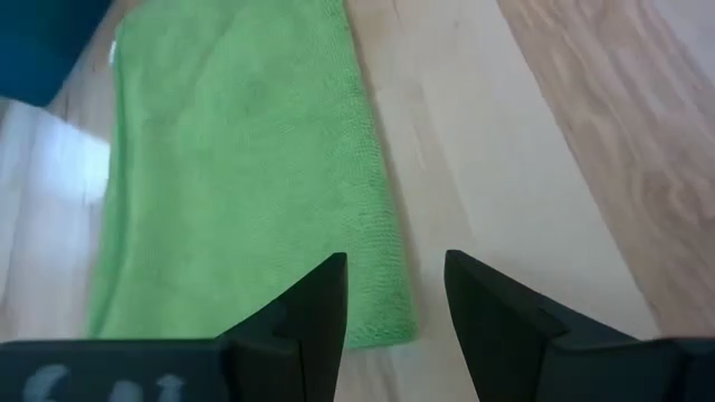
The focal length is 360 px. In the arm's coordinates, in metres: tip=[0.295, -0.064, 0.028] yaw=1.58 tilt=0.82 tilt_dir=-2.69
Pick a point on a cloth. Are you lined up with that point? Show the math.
Cloth: at (240, 168)
Spot straight below the gripper: (427, 285)
Gap right in the picture ≈ -0.102 m
Gap up in the picture ≈ 0.072 m
Picture right, in the arm's axes = (cos(yaw), sin(yaw)) = (cos(1.58), sin(1.58)) = (-0.009, 1.000)
Picture up, in the arm's axes = (-sin(yaw), cos(yaw)) = (-1.000, -0.009)
Move = gap right × picture right + gap up × picture up = -0.102 × (-0.009, 1.000) + 0.072 × (-1.000, -0.009) = (-0.071, -0.103) m
Goal = tip + move = (0.295, -0.064) + (-0.071, -0.103) = (0.224, -0.167) m
Length of the move = √((-0.071)² + (-0.103)²) = 0.125 m
Lined up (within 0.02 m)? 0.125 ≥ 0.02, so no
